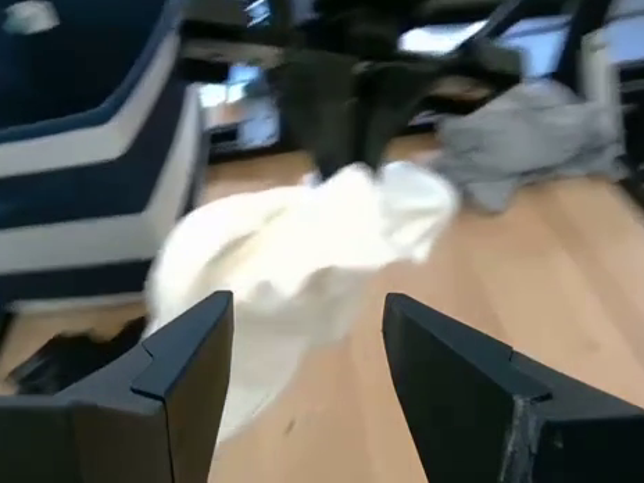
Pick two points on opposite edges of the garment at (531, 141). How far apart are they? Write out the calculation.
Real size ≈ 21.7 cm
Opposite edges: (437, 169), (614, 118)
Size in pixels = √((614 - 437)² + (169 - 118)²) = 184 px
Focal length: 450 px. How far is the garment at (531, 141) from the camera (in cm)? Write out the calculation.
Distance from the camera = focal length · real size / size in pixels = 450 · 21.7 / 184 = 53.1 cm
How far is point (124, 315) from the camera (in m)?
0.50
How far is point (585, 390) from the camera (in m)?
0.06
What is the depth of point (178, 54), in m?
0.22
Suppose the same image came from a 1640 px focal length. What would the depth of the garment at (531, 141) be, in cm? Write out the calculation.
Distance from the camera = focal length · real size / size in pixels = 1640 · 21.7 / 184 = 193.4 cm
